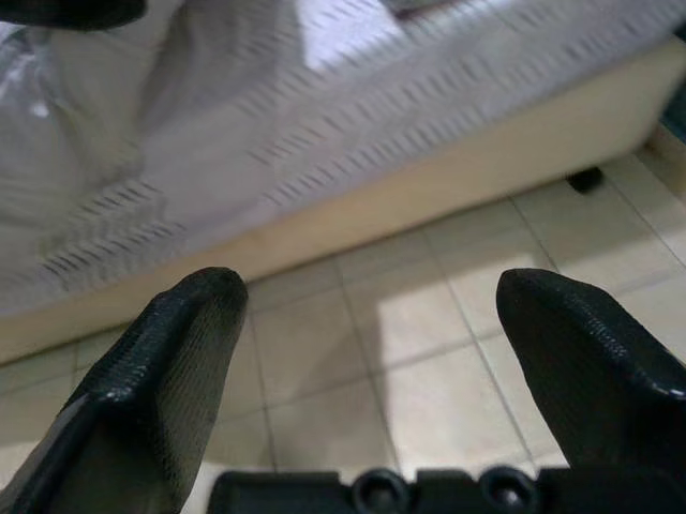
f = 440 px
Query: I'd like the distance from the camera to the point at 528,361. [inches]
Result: 3.5 inches.
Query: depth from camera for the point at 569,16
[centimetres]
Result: Approximately 52.3 centimetres.
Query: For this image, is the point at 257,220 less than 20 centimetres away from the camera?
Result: No
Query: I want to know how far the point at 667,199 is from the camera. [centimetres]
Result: 82.6 centimetres.
